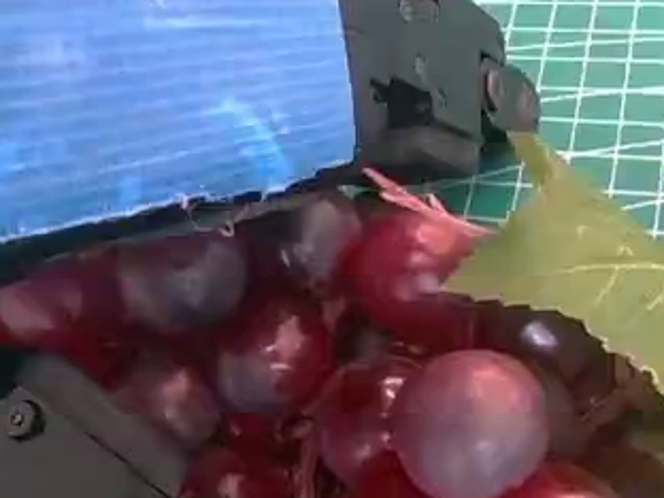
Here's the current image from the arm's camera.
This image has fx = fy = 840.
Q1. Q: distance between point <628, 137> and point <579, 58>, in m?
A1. 0.028 meters

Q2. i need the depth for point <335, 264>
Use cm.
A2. 11.1 centimeters

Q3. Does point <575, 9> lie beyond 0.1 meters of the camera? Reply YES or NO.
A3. YES

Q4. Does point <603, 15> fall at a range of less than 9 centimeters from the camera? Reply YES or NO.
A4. NO

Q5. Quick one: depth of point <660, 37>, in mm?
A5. 194 millimeters

